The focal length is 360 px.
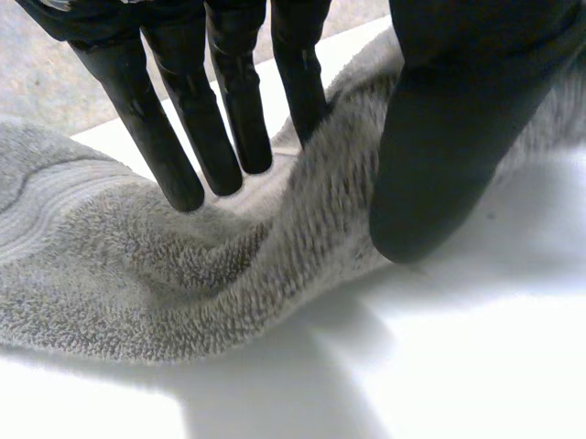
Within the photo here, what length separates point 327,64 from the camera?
28.14 inches

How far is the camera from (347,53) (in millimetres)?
740

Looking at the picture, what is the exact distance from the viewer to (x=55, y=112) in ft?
2.095

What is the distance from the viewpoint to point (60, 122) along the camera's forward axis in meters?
0.647

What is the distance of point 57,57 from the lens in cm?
60.9

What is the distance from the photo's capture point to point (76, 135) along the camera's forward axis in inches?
25.76

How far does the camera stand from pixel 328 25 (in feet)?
2.692

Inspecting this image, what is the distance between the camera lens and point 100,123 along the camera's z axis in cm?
67.7
